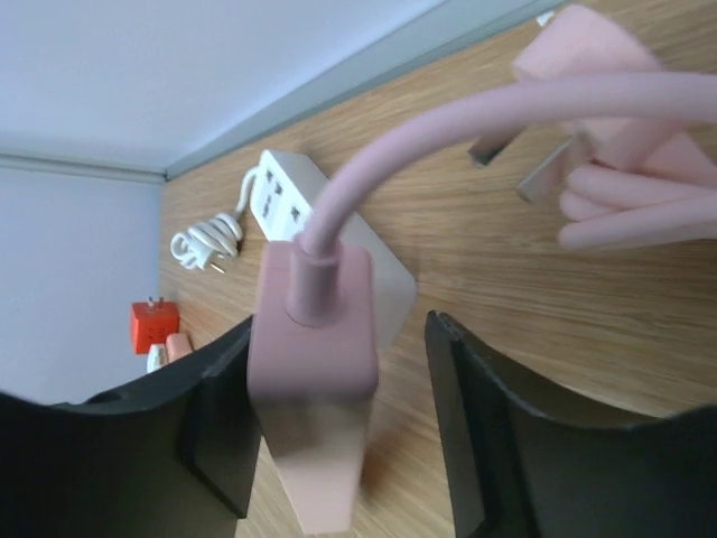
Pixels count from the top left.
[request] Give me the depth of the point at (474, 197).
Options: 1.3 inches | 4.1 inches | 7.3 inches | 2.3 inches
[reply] 7.3 inches
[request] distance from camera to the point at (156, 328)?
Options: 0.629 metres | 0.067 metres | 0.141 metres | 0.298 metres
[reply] 0.629 metres
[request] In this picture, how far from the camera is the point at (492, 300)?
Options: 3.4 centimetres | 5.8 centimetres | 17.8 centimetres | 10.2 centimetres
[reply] 17.8 centimetres
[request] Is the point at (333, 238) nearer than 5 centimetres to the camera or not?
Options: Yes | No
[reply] No
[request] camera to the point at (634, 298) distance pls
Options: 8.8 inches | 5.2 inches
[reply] 5.2 inches
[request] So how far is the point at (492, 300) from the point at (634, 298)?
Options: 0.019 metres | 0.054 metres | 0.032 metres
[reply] 0.054 metres
